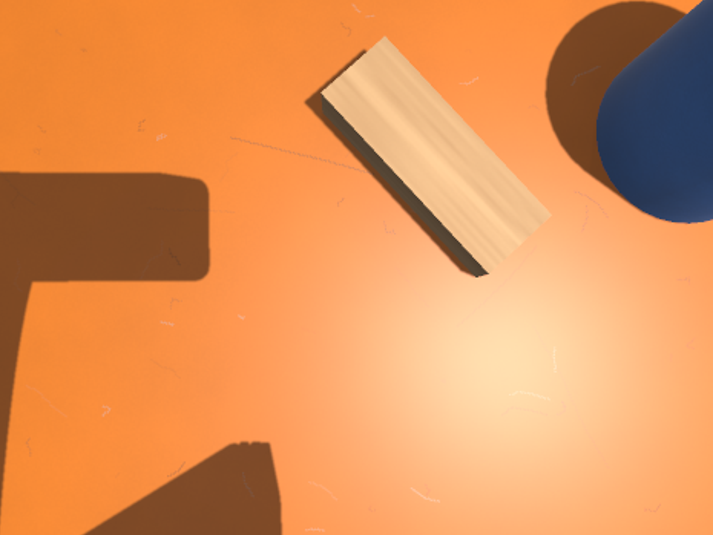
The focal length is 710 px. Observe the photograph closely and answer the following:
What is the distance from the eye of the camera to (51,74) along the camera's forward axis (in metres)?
0.228

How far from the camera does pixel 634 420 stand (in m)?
0.225

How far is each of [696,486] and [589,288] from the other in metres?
0.071

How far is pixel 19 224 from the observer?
0.739ft

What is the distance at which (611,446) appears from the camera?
22.5 centimetres

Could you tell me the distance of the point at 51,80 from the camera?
0.749 ft

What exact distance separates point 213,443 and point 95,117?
0.109m

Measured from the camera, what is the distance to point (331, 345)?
225mm

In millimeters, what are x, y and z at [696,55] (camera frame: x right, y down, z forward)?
(80, -49, 164)

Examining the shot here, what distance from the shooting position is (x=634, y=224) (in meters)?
0.229

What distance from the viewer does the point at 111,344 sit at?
22.3cm

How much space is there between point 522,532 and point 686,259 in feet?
0.334

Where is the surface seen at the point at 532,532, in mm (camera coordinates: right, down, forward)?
(55, 83, 223)

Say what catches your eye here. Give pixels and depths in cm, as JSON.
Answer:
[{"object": "block", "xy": [433, 158], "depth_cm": 20.8}]
